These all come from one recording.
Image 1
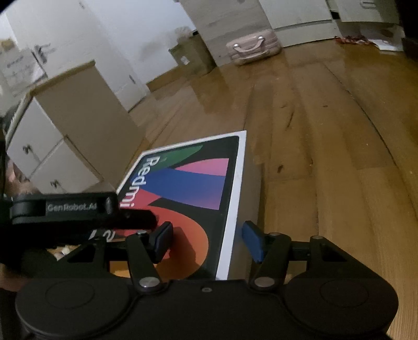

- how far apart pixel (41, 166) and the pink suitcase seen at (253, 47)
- 97.7 cm
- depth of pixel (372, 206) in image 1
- 15.5 cm
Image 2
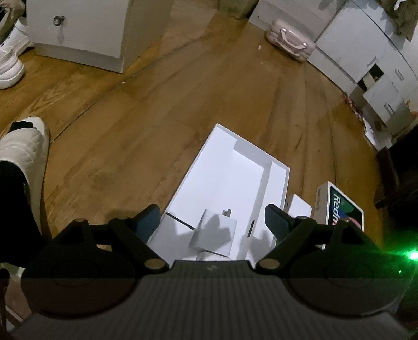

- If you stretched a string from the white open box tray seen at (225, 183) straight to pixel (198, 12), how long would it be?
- 92.7 cm
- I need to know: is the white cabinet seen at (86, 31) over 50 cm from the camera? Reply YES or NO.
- NO
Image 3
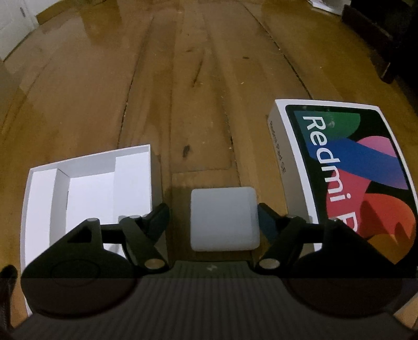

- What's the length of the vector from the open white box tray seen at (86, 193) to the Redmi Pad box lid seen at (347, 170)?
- 26.0 cm
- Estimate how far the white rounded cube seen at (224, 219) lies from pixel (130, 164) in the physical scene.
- 9.3 cm
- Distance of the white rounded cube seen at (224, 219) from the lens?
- 14.2 cm
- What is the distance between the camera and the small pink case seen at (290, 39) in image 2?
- 78.4 cm
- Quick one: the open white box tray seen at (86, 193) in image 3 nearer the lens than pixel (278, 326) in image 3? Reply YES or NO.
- NO
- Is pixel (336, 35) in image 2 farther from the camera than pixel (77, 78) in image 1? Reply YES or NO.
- YES
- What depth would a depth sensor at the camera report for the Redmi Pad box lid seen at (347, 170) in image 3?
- 14.7 cm
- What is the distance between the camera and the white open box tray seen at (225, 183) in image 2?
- 32.6 cm
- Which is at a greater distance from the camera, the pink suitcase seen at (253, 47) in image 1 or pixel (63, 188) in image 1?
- The pink suitcase seen at (253, 47) in image 1
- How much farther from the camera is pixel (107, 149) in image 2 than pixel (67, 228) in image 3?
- 12.3 cm
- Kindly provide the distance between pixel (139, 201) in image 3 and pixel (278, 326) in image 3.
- 13.5 cm
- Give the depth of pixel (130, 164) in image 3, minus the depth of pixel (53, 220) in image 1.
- 7.9 cm
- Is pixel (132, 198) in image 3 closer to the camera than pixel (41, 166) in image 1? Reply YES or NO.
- YES
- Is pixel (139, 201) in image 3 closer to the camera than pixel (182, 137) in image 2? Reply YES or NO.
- YES
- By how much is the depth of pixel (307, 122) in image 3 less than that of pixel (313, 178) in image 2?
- 26.4 cm
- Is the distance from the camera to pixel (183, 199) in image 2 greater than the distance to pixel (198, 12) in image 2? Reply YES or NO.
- NO
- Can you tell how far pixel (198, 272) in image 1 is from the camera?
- 11.6 cm
